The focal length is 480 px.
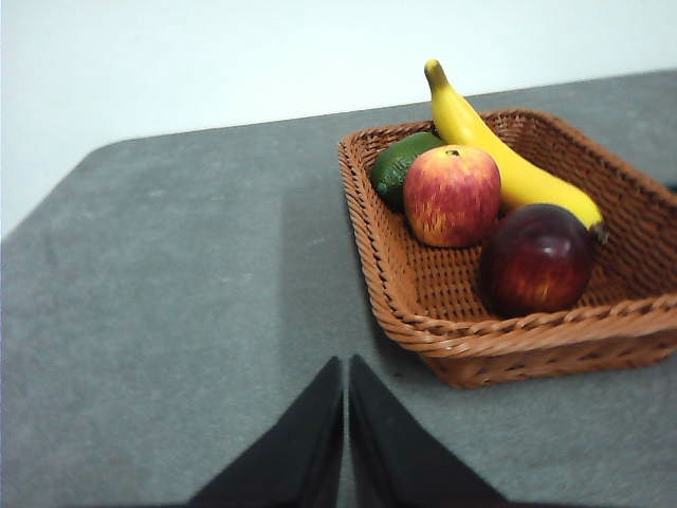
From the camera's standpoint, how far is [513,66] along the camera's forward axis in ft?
2.300

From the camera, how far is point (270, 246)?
40.4 cm

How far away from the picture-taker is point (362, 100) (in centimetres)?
69.9

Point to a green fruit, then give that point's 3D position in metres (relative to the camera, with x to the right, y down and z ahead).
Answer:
(400, 164), at (0.043, -0.072, 0.383)

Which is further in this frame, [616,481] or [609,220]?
[609,220]

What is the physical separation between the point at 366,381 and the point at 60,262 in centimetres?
39.2

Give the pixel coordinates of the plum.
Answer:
(535,259)

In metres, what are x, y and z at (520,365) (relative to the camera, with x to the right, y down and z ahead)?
(0.088, 0.056, 0.242)

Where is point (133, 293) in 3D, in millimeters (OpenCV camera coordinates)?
(-160, 29, 362)

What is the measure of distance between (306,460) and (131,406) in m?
0.231

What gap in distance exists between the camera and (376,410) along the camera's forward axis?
0.302 feet

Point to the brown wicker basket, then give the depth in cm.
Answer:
[424, 306], 30.5 cm

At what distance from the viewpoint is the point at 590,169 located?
35.6cm

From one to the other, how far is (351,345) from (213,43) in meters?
0.502

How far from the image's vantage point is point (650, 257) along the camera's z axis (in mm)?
290

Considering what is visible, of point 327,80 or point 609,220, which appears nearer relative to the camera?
point 609,220

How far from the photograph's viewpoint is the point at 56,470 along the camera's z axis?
0.239 meters

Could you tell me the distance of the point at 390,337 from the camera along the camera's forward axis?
0.217 meters

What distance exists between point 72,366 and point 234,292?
0.363 ft

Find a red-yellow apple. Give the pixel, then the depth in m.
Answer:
[452, 195], 0.321 m

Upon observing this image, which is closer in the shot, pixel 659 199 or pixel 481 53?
pixel 659 199

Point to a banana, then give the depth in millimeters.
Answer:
(508,158), 376 millimeters
